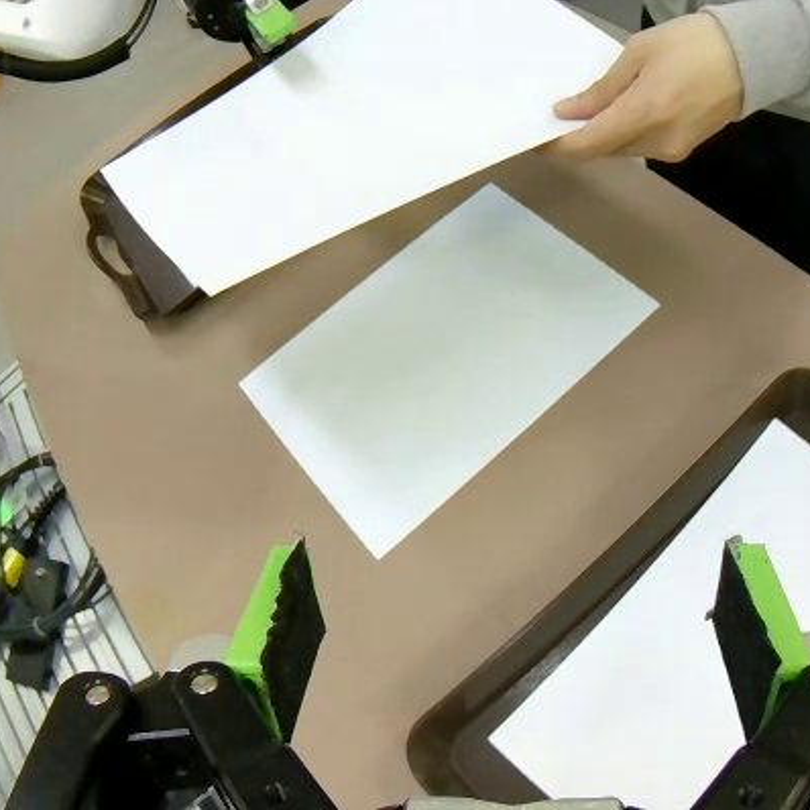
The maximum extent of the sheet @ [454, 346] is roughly 293 millimeters.
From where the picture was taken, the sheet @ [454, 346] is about 590 millimeters away.
